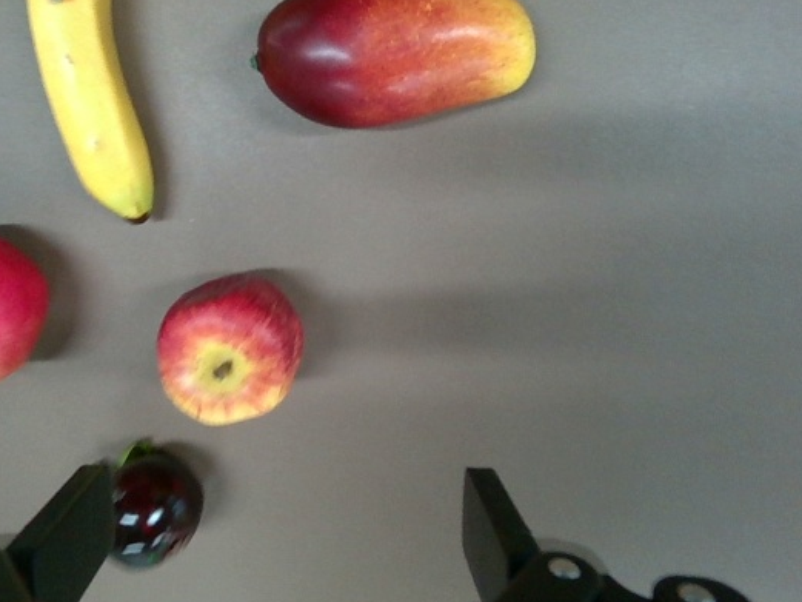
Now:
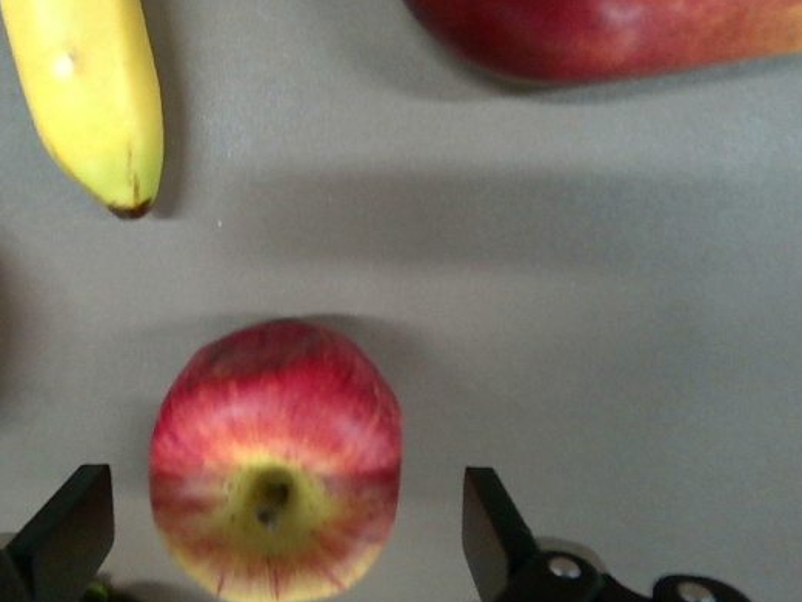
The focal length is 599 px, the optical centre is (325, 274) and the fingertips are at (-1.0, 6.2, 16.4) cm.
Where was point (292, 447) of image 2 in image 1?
[225, 336]
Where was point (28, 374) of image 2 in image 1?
[91, 319]
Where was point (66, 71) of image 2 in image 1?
[93, 149]
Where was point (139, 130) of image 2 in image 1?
[136, 176]
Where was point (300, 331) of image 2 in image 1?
[237, 279]
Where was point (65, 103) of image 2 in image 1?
[94, 167]
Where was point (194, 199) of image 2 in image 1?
[175, 206]
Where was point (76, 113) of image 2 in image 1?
[100, 171]
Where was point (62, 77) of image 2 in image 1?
[90, 153]
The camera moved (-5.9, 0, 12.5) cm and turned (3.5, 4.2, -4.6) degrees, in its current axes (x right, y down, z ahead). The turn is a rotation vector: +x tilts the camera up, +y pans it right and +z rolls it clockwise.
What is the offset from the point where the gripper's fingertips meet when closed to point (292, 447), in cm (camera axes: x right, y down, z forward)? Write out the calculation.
Same point in image 1: (225, 336)
Lens distortion: small
Corrected for the turn = (225, 336) rotated by (-3.5, -4.2, 4.6) degrees = (172, 364)
Shift in x = 172 - 292 = -120 px
Pixels from centre = 172 - 325 = -153 px
Depth = (focal length × move right - pixels from centre × move ahead) / shift = (599 × (-5.9) - (-153) × 12.5) / (-120) = (-3534.1 - (-1912.5)) / (-120) = -1621.6 / (-120) = 13.5 cm
Right of the camera = (x - centre x) × depth / focal length = (292 - 325) × 13.5 / 599 = -0.7 cm
Down from the camera = (y - centre y) × depth / focal length = (447 - 274) × 13.5 / 599 = 3.9 cm
Offset = (right, down, depth) - fingertips = (-0.7, 3.9, 13.5) - (-1.0, 6.2, 16.4) = (0.3, -2.3, -2.9) cm
Is that point where the fingertips would close? no
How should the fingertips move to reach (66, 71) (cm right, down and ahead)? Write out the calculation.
Same point in image 1: (93, 149)
Lens distortion: small
Corrected for the turn = (93, 149) rotated by (-3.5, -4.2, 4.6) degrees = (54, 163)
Shift in y = 163 - 71 = 92 px
Pixels from centre = 163 - 274 = -111 px
Depth = (focal length × move down - pixels from centre × move ahead) / shift = (599 × 0 - (-111) × 12.5) / 92 = (0 - (-1387.5)) / 92 = 1387.5 / 92 = 15.1 cm
Right of the camera = (x - centre x) × depth / focal length = (66 - 325) × 15.1 / 599 = -6.5 cm
Down from the camera = (y - centre y) × depth / focal length = (71 - 274) × 15.1 / 599 = -5.1 cm
Offset = (right, down, depth) - fingertips = (-6.5, -5.1, 15.1) - (-1.0, 6.2, 16.4) = (-5.5, -11.3, -1.3) cm
Is that point where the fingertips would close? no
